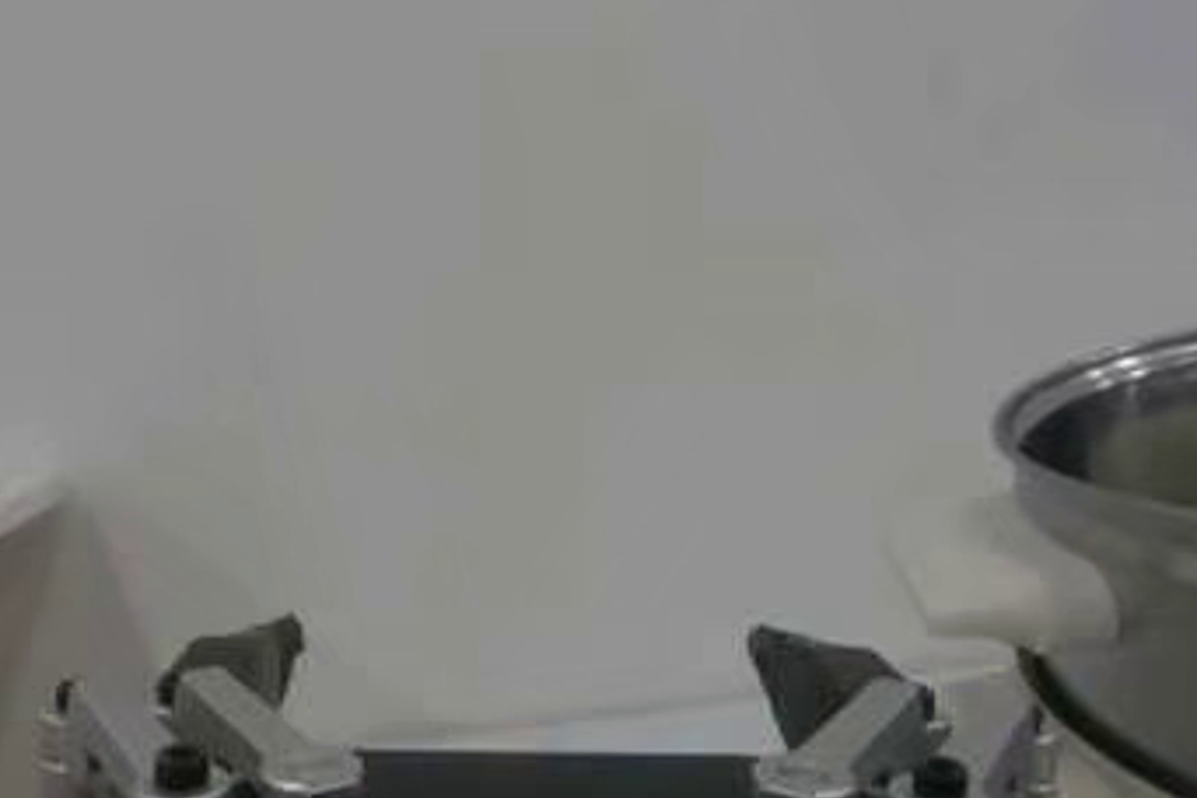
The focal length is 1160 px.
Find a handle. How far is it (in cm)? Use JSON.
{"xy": [1006, 586], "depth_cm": 30.1}
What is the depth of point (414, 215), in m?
0.683
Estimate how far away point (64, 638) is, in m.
0.751
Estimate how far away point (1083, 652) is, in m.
0.303
